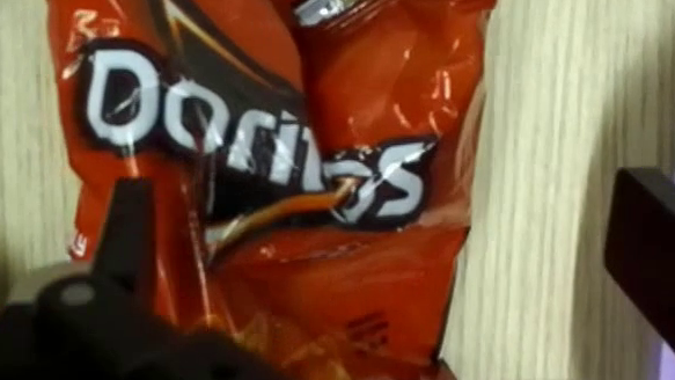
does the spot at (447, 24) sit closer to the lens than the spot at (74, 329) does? No
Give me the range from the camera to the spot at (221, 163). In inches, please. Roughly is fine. The distance from the camera to the spot at (221, 163) is 7 in.
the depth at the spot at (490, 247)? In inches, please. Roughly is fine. The photo places the spot at (490, 247) at a depth of 10 in.
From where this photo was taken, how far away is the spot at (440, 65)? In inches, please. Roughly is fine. The camera's distance to the spot at (440, 65) comes out to 7 in.
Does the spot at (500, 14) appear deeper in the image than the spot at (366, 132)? Yes
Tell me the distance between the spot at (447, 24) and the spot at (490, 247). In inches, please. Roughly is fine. A straight line from the spot at (447, 24) to the spot at (490, 247) would be 3 in long.
